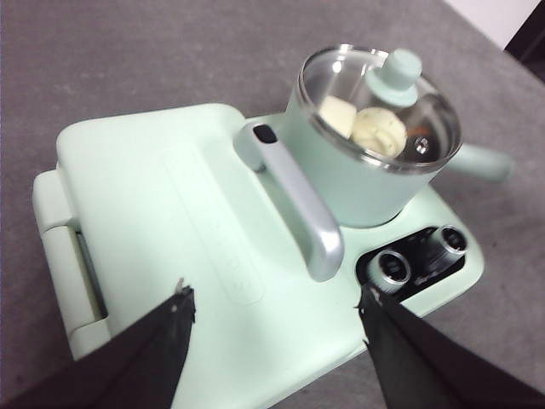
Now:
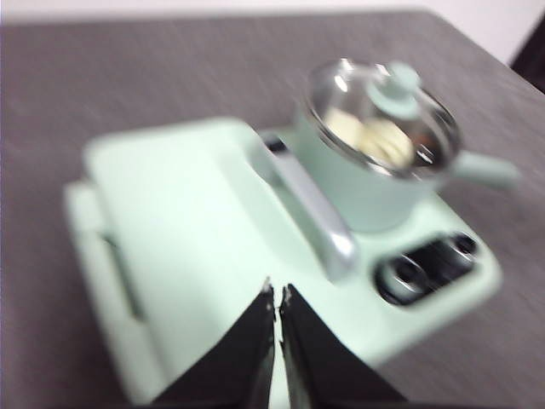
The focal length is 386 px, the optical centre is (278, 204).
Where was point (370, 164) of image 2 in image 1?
[362, 155]
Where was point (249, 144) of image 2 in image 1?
[237, 130]
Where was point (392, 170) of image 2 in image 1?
[385, 162]
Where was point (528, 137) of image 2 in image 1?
[523, 127]
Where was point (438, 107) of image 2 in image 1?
[439, 96]
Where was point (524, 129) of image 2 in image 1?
[520, 119]
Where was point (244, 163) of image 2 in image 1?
[231, 149]
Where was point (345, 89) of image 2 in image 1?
[342, 76]
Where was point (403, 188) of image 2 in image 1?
[395, 181]
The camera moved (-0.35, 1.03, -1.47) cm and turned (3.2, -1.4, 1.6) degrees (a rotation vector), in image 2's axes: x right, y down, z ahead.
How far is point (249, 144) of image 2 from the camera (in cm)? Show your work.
In image 1: (237, 130)
Lens distortion: small
Corrected for the turn = (237, 130) rotated by (-3.2, 1.4, -1.6) degrees = (245, 153)
Shift in y = 153 - 144 = 9 px, too small to triangulate
Depth ≈ 38.6 cm
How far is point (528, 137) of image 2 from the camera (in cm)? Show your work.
In image 1: (523, 127)
Lens distortion: small
Corrected for the turn = (523, 127) rotated by (-3.2, 1.4, -1.6) degrees = (532, 141)
Shift in x = 532 - 528 = 4 px, too small to triangulate
Depth ≈ 70.9 cm
